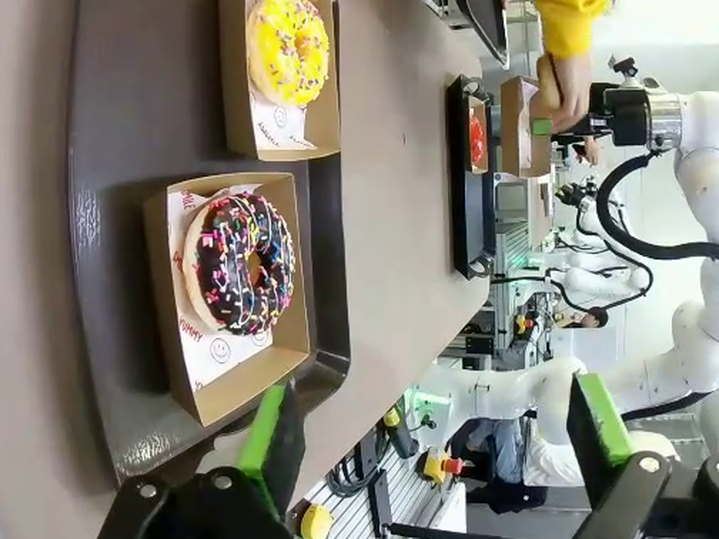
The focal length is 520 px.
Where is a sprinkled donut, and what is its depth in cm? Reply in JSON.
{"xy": [237, 227], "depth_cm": 30.2}
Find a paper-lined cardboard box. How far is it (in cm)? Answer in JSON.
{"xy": [525, 151], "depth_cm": 70.1}
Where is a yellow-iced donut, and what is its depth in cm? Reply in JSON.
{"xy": [287, 37], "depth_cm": 35.2}
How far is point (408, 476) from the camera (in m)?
1.100
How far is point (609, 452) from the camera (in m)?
0.101
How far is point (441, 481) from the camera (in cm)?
120.6
